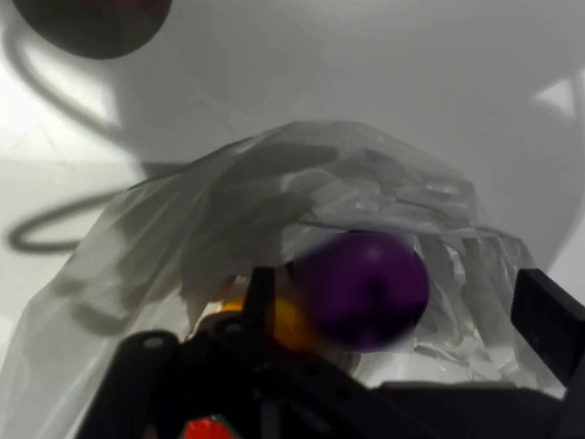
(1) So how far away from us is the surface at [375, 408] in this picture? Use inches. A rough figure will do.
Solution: 3
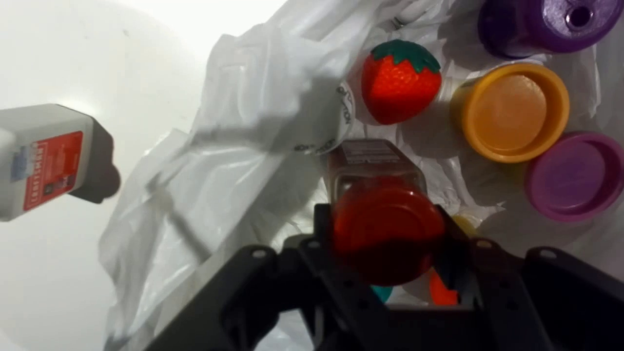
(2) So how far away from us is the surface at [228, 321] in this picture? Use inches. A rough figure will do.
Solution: 4
